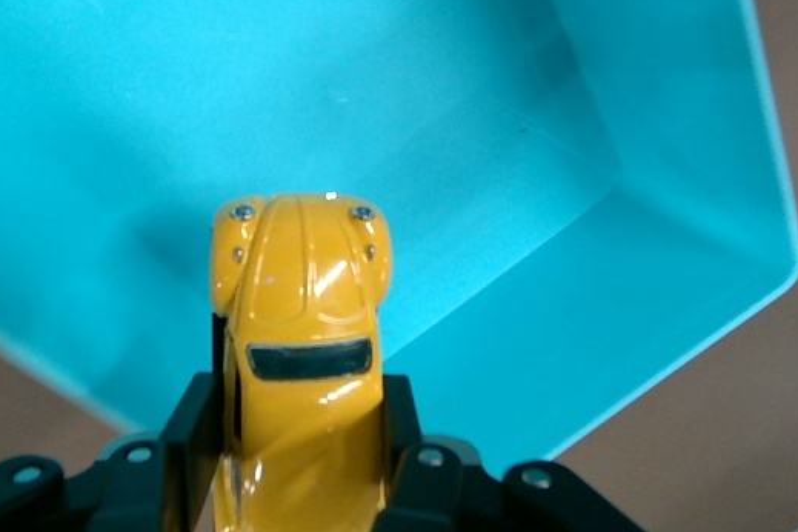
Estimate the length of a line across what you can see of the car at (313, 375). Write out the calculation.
True size ≈ 3.9 cm
Edges: (223, 375), (382, 375)
Size in the image = 382 - 223 = 159 px
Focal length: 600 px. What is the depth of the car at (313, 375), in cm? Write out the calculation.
Depth = focal length × true size / size in the image = 600 × 3.9 / 159 = 14.7 cm
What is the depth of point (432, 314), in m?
0.345
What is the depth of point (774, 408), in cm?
51.0
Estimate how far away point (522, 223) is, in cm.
33.7
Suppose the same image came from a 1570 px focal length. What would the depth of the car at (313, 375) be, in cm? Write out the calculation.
Depth = focal length × true size / size in the image = 1570 × 3.9 / 159 = 38.5 cm
